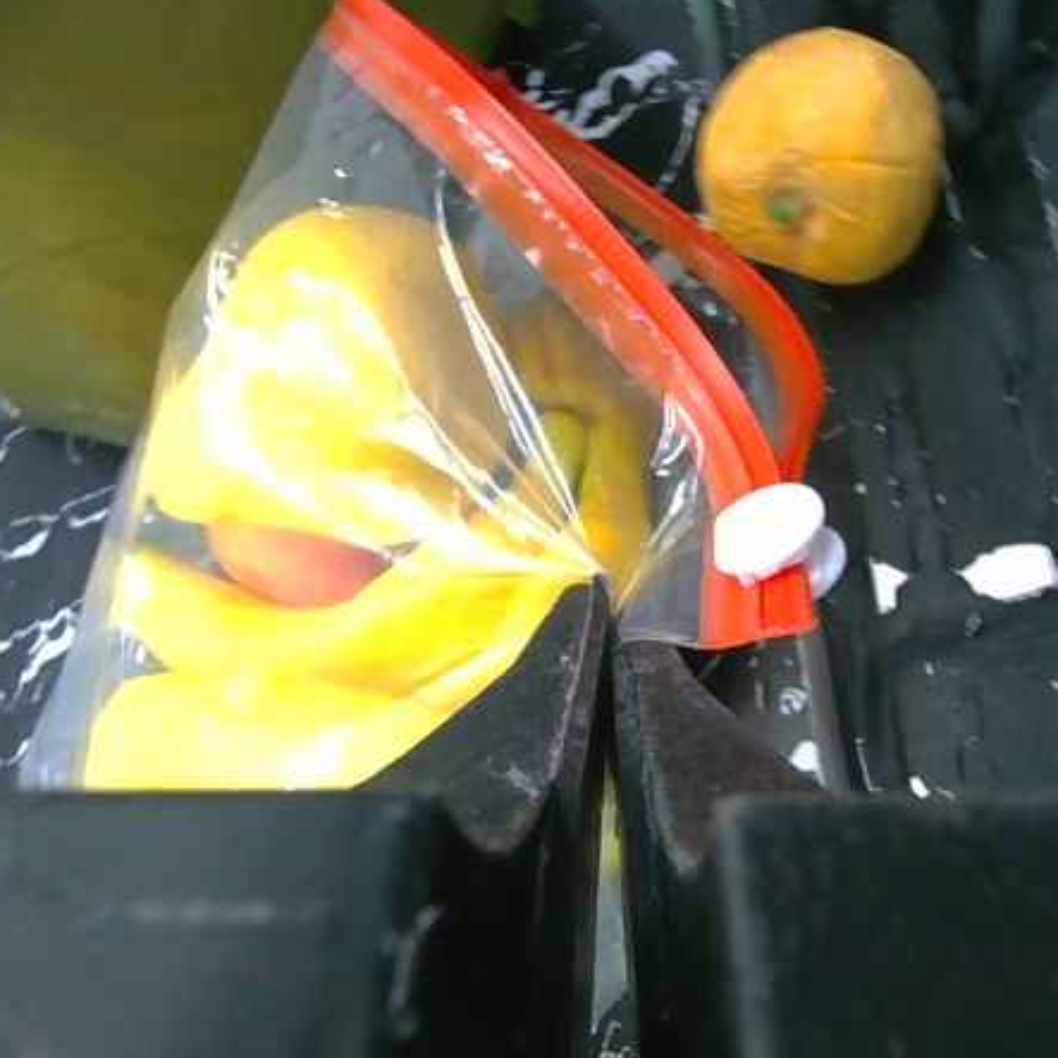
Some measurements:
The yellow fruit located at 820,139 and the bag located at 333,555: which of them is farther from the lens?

yellow fruit

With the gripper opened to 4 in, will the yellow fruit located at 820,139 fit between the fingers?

yes

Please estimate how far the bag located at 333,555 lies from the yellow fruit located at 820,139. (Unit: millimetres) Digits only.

140

